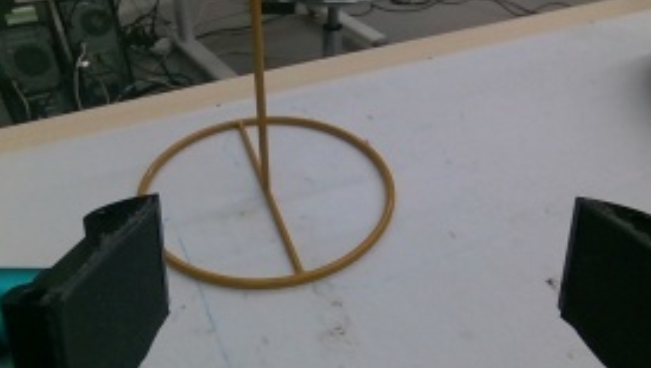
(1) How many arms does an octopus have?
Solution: An octopus has eight arms.
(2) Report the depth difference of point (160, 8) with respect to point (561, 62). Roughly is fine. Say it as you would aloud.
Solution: One thousand six hundred six millimetres
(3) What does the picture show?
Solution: A yellowish-brown ring-shaped base with a crossbar and an upright rod sits on a white tabletop between two dark gripper fingers, with computer equipment and cables in the background.
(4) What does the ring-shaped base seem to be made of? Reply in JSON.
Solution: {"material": "metal"}
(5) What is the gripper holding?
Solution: Nothing
